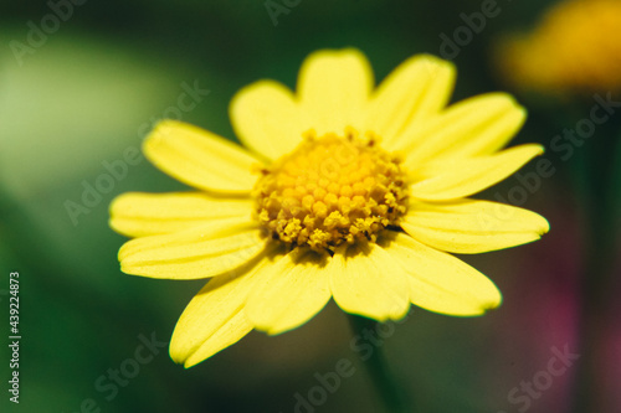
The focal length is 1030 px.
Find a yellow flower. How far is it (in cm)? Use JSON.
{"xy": [330, 202], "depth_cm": 8.1}
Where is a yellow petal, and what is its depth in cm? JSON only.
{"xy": [473, 226], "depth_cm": 7.8}
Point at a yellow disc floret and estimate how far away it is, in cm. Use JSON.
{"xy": [330, 191], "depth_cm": 8.1}
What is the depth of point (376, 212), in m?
0.081
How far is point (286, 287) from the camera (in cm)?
7.7
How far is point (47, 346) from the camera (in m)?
0.095
